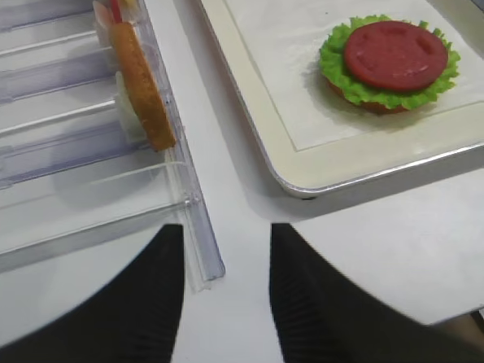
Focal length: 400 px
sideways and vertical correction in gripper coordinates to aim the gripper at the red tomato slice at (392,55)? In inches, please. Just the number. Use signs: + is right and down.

[5.8, -1.1]

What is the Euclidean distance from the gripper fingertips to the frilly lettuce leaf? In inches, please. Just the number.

10.1

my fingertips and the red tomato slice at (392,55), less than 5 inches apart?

No

